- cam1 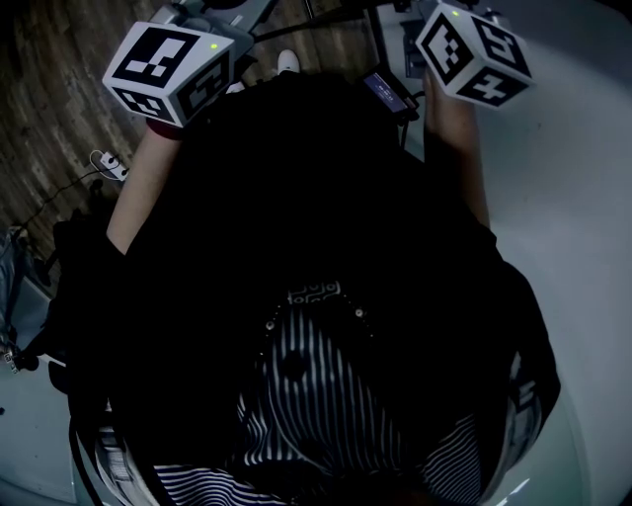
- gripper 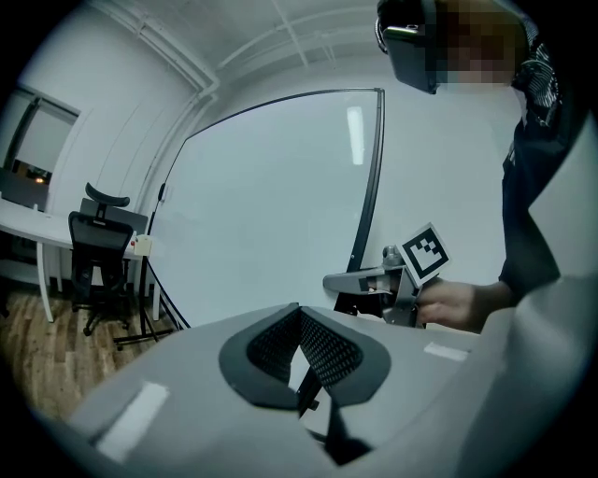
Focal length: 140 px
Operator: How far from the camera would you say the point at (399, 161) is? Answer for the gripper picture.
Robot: approximately 0.618m
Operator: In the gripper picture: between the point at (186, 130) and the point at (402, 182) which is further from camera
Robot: the point at (186, 130)
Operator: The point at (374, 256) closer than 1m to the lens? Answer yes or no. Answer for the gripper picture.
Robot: yes
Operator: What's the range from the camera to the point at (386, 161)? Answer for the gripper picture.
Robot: approximately 0.646m
